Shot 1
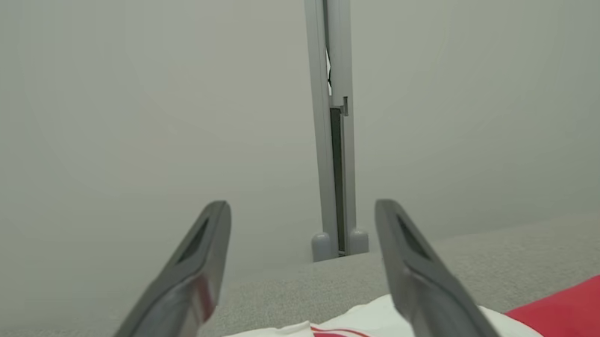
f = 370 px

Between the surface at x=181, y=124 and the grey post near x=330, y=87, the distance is 26 cm.
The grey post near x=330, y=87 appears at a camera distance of 66 cm.
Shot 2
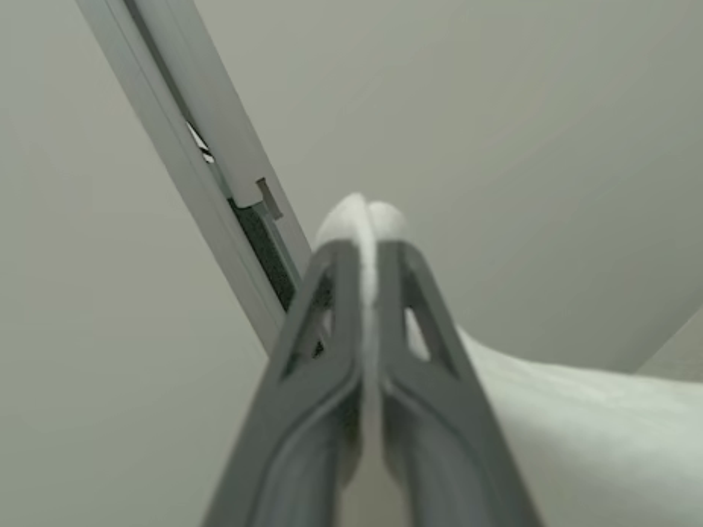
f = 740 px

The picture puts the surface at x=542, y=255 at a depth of 72 cm.
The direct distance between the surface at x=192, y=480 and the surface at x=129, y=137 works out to 26 cm.
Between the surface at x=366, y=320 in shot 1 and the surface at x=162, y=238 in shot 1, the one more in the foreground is the surface at x=366, y=320 in shot 1.
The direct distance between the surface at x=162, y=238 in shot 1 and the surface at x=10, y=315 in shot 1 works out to 31 cm.
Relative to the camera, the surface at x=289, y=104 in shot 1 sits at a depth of 64 cm.
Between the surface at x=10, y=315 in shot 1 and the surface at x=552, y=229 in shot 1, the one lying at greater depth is the surface at x=10, y=315 in shot 1.
